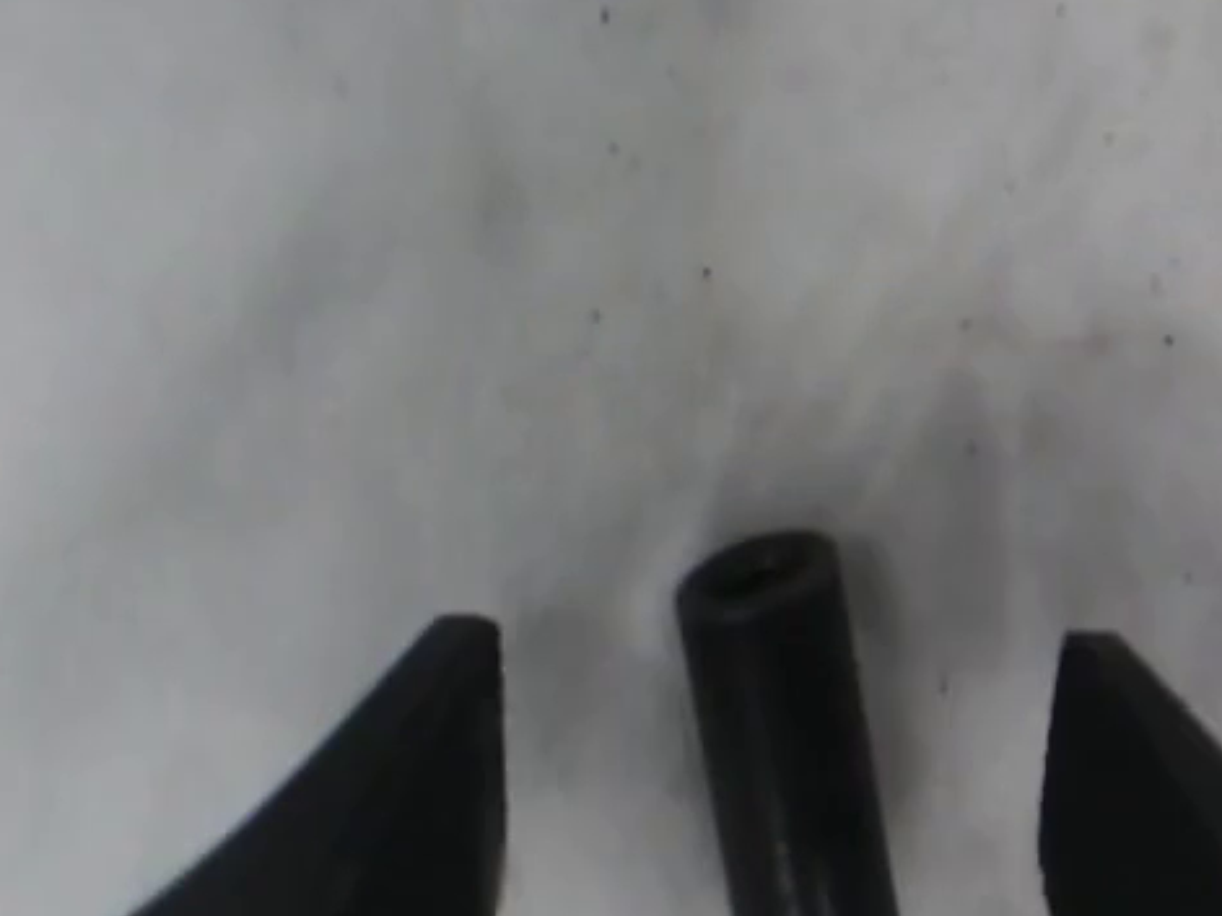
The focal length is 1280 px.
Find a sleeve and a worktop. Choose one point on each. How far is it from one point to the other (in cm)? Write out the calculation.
Sleeve: pixel (787, 774), depth ≈ 14.6 cm
Worktop: pixel (714, 86), depth ≈ 15.6 cm
Difference across the image ≈ 8.1 cm
Depth difference = 15.6 - 14.6 = 1.0 cm
Distance = √(difference across the image² + depth difference²) = √(8.1² + 1.0²) = 8.2 cm
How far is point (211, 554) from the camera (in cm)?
15.7
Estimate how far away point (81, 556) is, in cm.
15.5
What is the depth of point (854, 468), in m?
0.162
